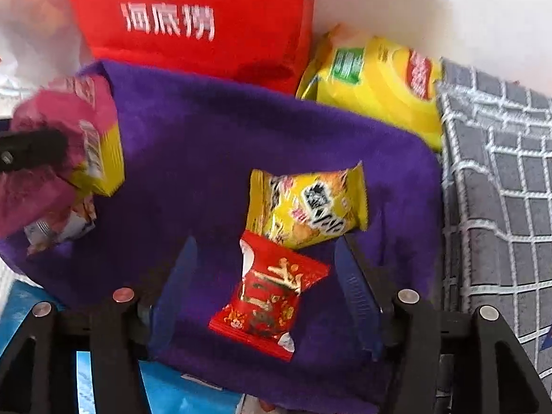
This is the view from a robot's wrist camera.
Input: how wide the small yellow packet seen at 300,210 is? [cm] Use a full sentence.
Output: The width across the small yellow packet seen at 300,210 works out to 4.5 cm.
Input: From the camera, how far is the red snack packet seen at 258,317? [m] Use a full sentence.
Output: Seen from the camera, the red snack packet seen at 258,317 lies at a depth of 0.150 m.
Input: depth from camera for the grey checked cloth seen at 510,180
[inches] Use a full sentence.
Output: From the lens, the grey checked cloth seen at 510,180 is about 7.6 in away.
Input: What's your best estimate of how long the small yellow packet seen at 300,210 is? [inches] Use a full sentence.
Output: At its longest, the small yellow packet seen at 300,210 measures roughly 3.2 in.
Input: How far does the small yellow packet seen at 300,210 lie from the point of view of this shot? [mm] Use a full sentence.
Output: Along the camera's viewing axis, the small yellow packet seen at 300,210 is 169 mm out.
